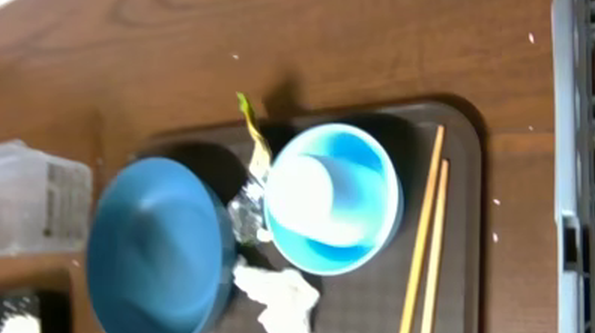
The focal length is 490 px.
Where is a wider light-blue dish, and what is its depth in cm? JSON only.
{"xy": [161, 252], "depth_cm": 54.7}
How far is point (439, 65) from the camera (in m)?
0.397
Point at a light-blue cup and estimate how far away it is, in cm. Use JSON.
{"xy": [334, 192], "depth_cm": 34.7}
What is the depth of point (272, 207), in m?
0.366
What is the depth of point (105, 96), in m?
0.627
